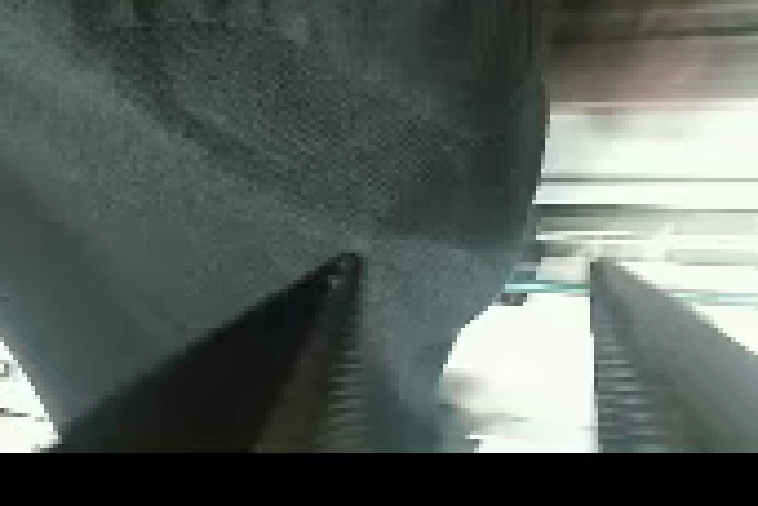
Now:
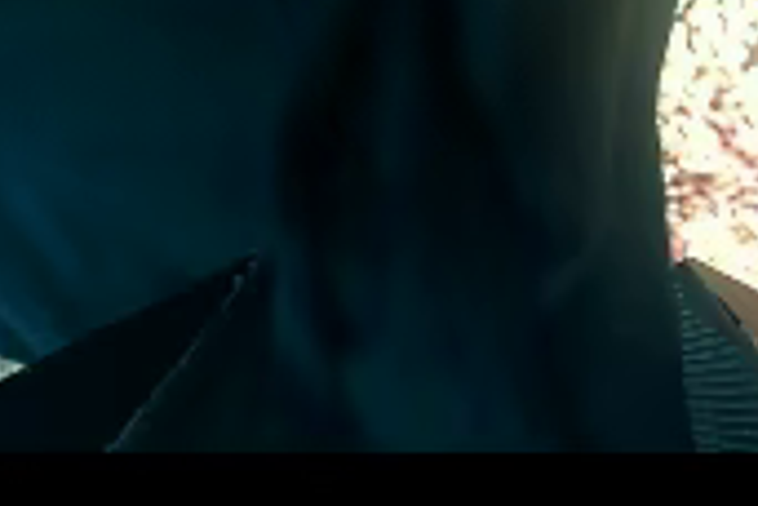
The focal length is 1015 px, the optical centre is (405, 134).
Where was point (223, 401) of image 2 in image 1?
on the gripper
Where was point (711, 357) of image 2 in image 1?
on the gripper
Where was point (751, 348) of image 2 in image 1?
on the gripper
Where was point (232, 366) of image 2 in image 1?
on the gripper
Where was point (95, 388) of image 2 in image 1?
on the gripper
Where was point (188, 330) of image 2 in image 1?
on the gripper
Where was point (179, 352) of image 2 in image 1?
on the gripper
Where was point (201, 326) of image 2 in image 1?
on the gripper
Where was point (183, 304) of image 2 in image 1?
on the gripper
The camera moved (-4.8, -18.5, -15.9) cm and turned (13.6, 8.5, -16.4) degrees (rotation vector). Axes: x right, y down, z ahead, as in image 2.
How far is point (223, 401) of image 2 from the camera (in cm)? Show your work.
Match in image 1: it moves with the camera, so can't triangulate
Depth: about 14.3 cm
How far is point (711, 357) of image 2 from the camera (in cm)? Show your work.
Match in image 1: it moves with the camera, so can't triangulate
Depth: about 14.7 cm
